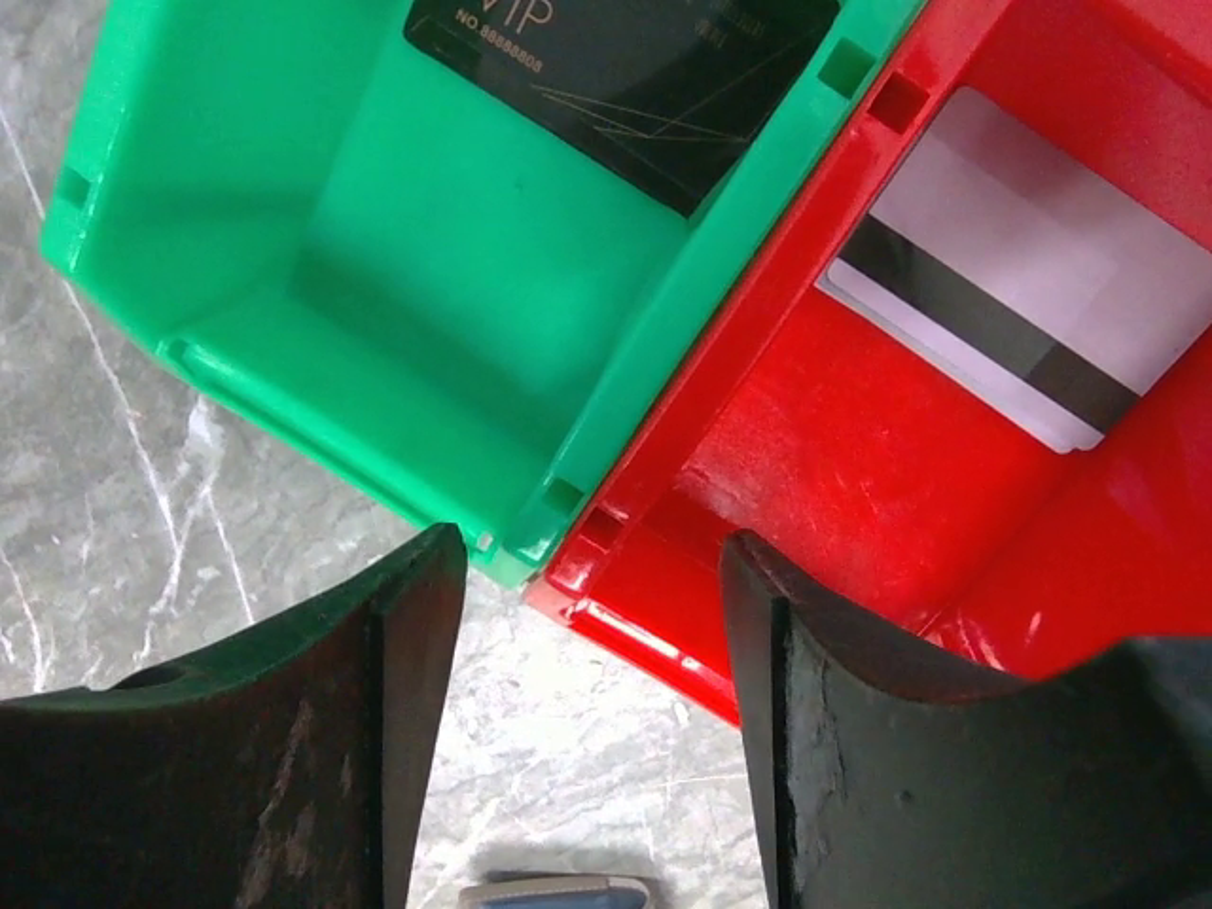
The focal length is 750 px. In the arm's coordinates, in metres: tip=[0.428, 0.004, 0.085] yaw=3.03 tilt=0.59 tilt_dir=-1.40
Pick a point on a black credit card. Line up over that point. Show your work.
Black credit card: at (663, 89)
Spot straight below the gripper: (604, 533)
Gap right in the image ≈ 0.001 m
Gap up in the image ≈ 0.091 m
Image right, in the arm's axes = (cos(yaw), sin(yaw)) = (cos(3.03), sin(3.03)) = (-0.994, 0.111)
Image up, in the arm's axes = (-sin(yaw), cos(yaw)) = (-0.111, -0.994)
Move = gap right × image right + gap up × image up = 0.001 × (-0.994, 0.111) + 0.091 × (-0.111, -0.994) = (-0.011, -0.090) m
Target = tip + move = (0.428, 0.004) + (-0.011, -0.090) = (0.417, -0.086) m
Length of the move = √((-0.011)² + (-0.090)²) = 0.091 m
Lined up before the move (within 0.02 m)? 0.091 ≥ 0.02, so no
